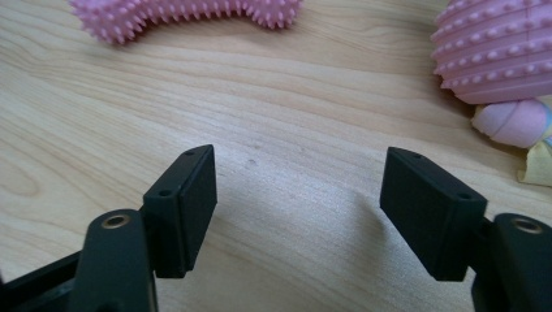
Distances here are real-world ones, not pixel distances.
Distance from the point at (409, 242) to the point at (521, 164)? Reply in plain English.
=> 83 mm or so.
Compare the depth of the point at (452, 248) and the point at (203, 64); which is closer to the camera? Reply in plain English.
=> The point at (452, 248) is closest.
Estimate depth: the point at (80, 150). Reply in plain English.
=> About 124 mm from the camera.
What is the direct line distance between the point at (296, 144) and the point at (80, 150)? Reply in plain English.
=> Close to 95 mm.
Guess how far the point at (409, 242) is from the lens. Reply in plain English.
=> Maybe 80 mm.
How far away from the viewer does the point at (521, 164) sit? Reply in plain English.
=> Estimated at 121 mm.
